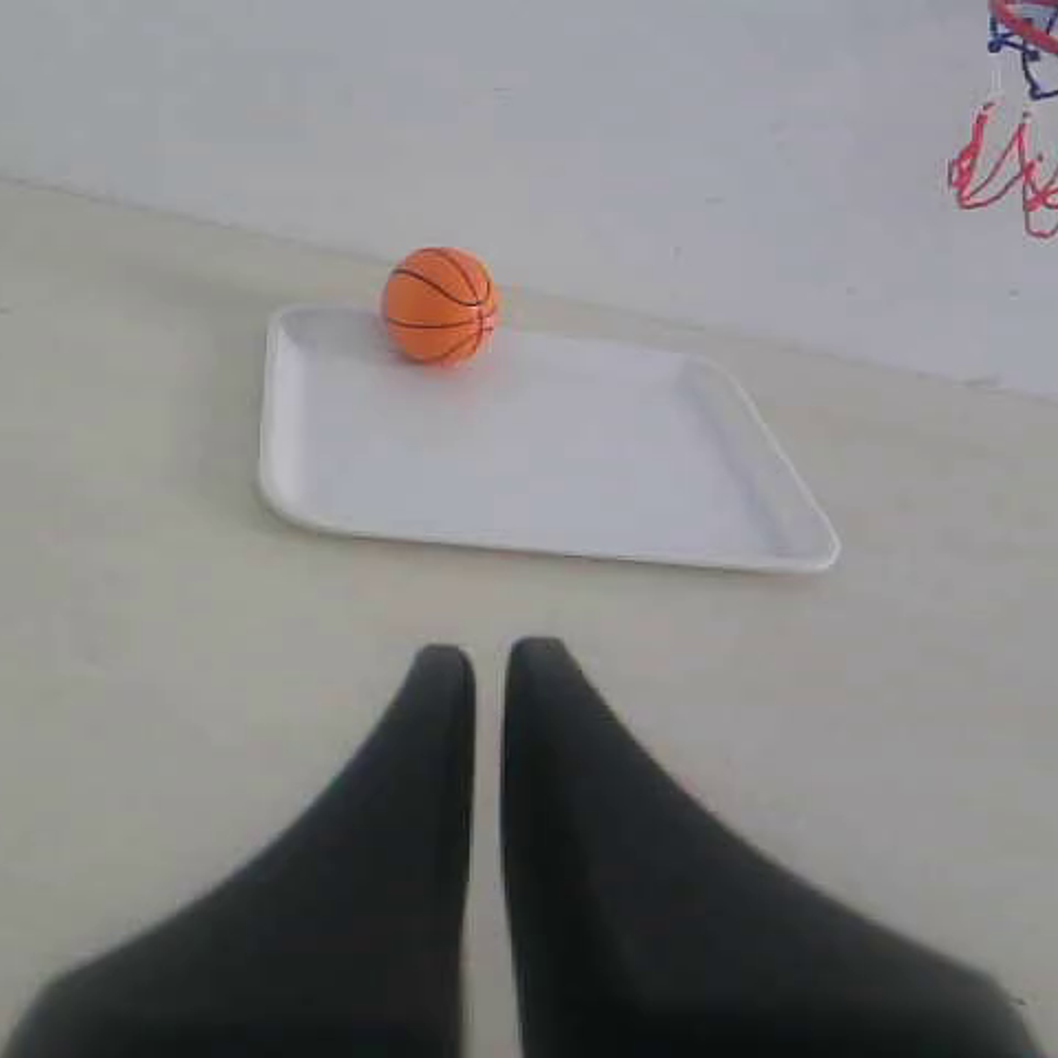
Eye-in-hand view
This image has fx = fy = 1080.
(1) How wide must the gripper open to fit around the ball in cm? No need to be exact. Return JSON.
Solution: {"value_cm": 6}
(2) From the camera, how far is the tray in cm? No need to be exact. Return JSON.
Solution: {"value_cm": 52}
